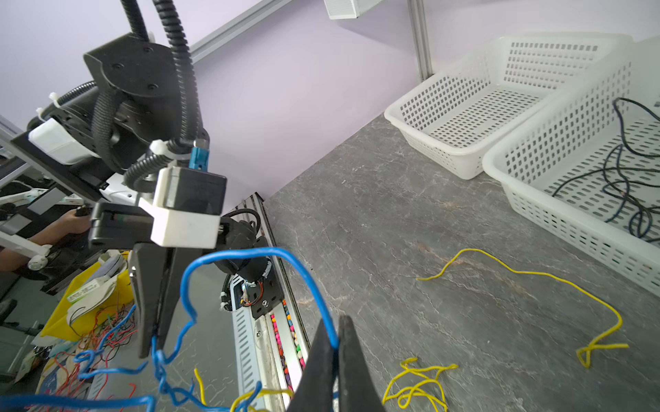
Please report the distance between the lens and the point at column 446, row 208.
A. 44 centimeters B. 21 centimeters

A. 44 centimeters

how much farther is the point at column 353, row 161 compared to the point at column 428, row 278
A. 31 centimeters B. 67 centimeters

A. 31 centimeters

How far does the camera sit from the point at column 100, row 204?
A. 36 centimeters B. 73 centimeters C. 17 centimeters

C. 17 centimeters

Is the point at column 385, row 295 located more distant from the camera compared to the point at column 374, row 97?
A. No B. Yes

A. No

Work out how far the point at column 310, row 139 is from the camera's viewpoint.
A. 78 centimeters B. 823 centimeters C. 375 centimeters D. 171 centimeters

A. 78 centimeters

